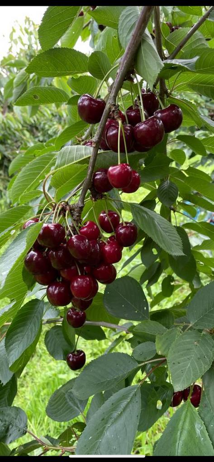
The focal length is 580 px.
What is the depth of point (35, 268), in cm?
50.4
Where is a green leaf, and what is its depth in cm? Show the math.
Position in the image: (113, 425)
Opposite edges: (87, 455), (139, 389)
Size in pixels = √((139 − 87)² + (455 − 389)²) = 84 px
Actual size ≈ 6.8 cm
Distance from the camera = focal length × actual size / size in pixels = 580 × 6.8 / 84 = 47.0 cm
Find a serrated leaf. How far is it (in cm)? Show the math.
Position in the image: (23, 329)
Opposite edges: (9, 365), (38, 300)
Size in pixels = √((38 − 9)² + (365 − 300)²) = 71 px
Actual size ≈ 6.8 cm
Distance from the camera = focal length × actual size / size in pixels = 580 × 6.8 / 71 = 55.5 cm
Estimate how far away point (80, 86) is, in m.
0.604
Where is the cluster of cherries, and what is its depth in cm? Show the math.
Position in the image: (77, 265)
Opposite edges: (67, 363), (95, 172)
Size in pixels = √((95 − 67)² + (363 − 172)²) = 193 px
Actual size ≈ 17.4 cm
Distance from the camera = focal length × actual size / size in pixels = 580 × 17.4 / 193 = 52.3 cm
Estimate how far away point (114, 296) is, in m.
0.582
